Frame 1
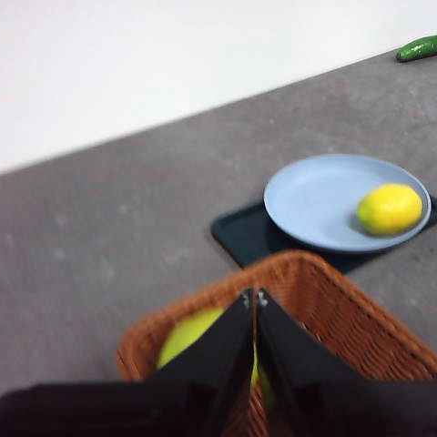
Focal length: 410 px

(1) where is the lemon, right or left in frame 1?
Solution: Right
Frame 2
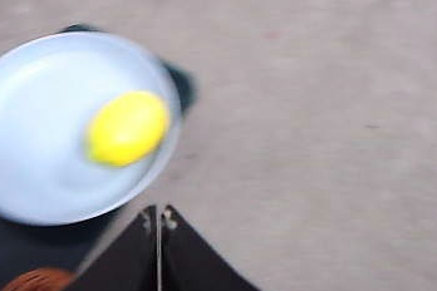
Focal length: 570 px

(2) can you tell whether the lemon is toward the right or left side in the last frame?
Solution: Left
